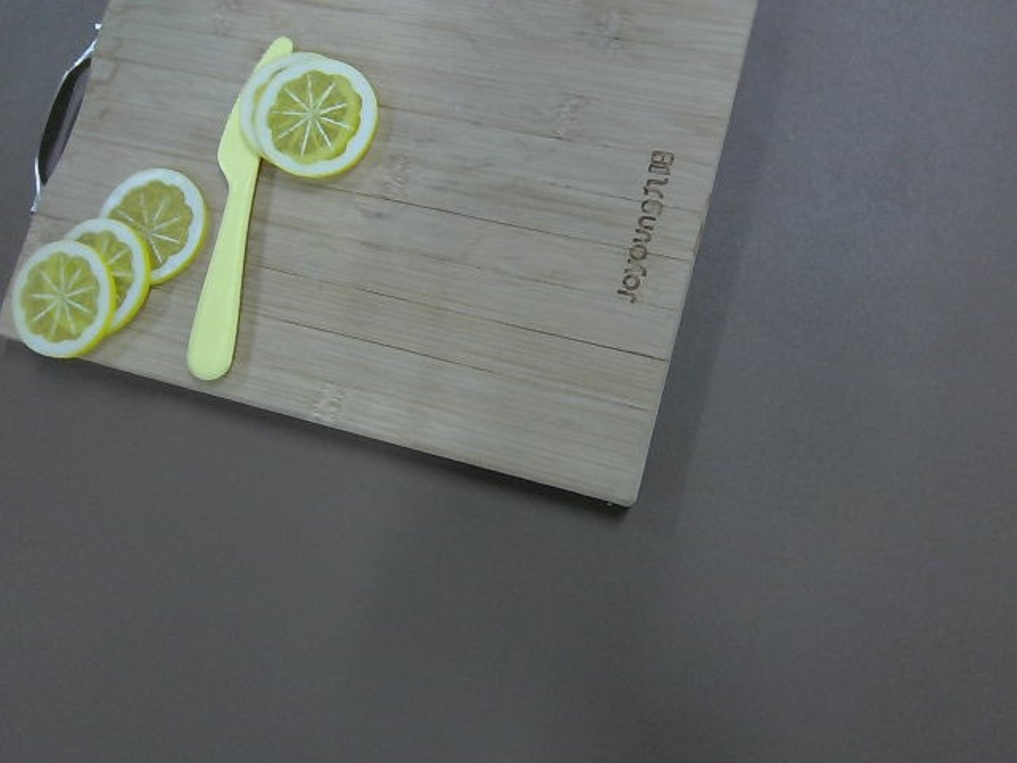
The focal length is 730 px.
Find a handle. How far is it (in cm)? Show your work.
Location: (213, 334)
Opposite edges: (206, 381), (239, 181)
Apparent size = sqrt((239 - 206)^2 + (381 - 181)^2) = 203 px
Physical size ≈ 9.7 cm
Depth = focal length * physical size / apparent size = 730 * 9.7 / 203 = 34.9 cm
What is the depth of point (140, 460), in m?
0.361
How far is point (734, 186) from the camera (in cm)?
33.5
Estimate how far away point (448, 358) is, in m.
0.329
